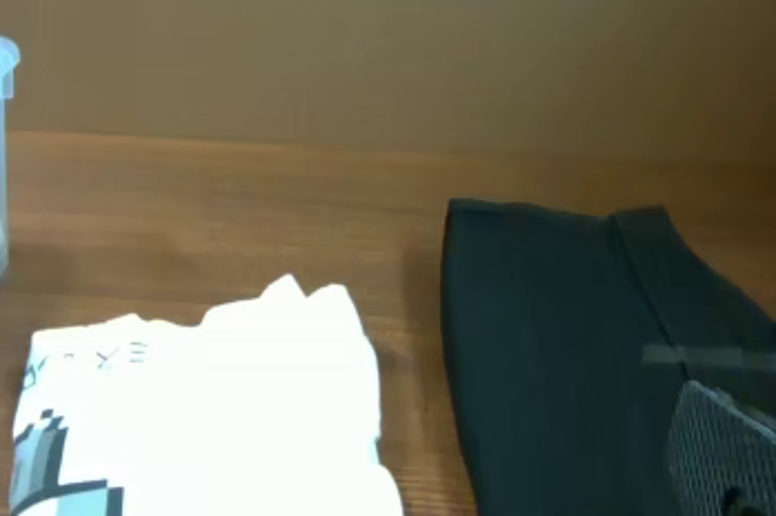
Left or right: which way must the jaws travel to line up with the black garment seen at (594, 332)?
Options: left | right
right
do i go right to grab the T-shirt seen at (227, 410)?
Options: Yes | No
No
